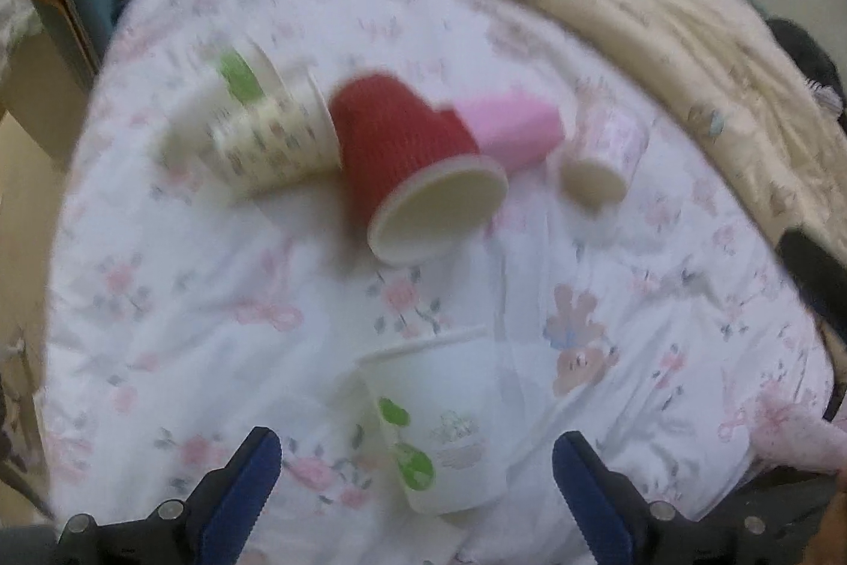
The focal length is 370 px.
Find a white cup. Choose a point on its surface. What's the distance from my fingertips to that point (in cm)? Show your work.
Where the fingertips would meet: pixel (414, 429), depth ≈ 13.1 cm
White cup: pixel (431, 388), depth ≈ 15.4 cm
Forward = object depth − fingertip depth = 15.4 − 13.1 = 2.3 cm
Right of the fingertips ≈ 0.7 cm
Down from the fingertips ≈ -1.2 cm
Distance = √(forward² + right² + down²) = √(2.3² + 0.7² + (-1.2)²) = 2.7 cm
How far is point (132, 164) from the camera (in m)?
0.203
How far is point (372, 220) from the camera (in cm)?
18.3
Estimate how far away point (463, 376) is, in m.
0.157
